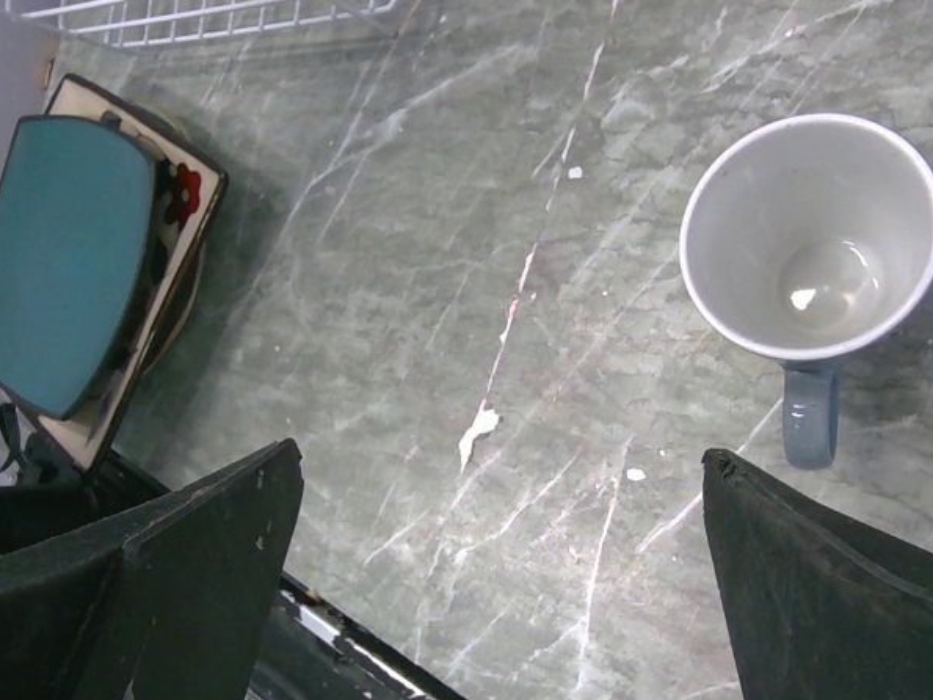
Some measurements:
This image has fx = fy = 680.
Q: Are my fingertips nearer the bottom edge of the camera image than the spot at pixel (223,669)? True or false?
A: False.
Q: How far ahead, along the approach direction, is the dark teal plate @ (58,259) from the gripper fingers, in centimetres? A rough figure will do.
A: The dark teal plate @ (58,259) is 26 cm ahead.
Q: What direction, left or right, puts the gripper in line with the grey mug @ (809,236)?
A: Pretty sure it's right.
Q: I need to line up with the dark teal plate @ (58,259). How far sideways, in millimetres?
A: 298 mm left, roughly.
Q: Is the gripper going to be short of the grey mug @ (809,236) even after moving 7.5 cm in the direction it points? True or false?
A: true
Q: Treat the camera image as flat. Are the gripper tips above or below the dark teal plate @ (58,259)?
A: The gripper tips appear below the dark teal plate @ (58,259) in the camera image.
